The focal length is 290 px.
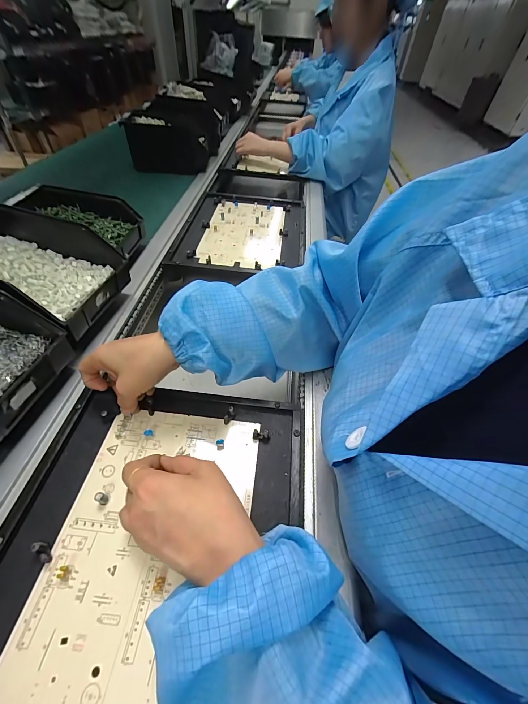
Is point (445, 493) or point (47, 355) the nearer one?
point (445, 493)

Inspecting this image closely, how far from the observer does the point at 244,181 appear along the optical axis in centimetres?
103.3

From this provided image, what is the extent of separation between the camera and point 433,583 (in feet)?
0.538

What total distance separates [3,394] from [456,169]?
0.479m

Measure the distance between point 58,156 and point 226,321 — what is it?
0.862 metres

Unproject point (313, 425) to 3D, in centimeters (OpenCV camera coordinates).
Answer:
(6.0, 8.9, 35.2)

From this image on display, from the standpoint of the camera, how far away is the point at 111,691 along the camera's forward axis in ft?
0.686

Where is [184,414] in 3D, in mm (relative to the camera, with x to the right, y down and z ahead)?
(-99, 77, 356)

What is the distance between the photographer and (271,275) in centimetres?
34.4

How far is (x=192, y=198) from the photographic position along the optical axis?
0.758m

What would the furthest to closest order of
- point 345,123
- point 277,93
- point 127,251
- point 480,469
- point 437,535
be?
point 277,93 → point 345,123 → point 127,251 → point 437,535 → point 480,469

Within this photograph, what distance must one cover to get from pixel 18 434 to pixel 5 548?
0.117 meters

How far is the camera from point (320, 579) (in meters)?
0.177

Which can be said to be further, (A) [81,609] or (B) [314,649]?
(A) [81,609]

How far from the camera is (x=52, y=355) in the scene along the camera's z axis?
32.3 centimetres

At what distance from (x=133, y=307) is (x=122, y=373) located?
217 millimetres

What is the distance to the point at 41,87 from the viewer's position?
1744 mm

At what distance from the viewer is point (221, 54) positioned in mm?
1117

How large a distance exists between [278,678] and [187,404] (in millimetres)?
254

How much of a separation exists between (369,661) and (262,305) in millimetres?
281

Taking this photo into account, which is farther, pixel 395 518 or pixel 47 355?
pixel 47 355

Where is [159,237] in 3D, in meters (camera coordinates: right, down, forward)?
(-0.220, -0.239, 0.603)

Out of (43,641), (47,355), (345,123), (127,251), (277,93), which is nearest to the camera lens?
(43,641)
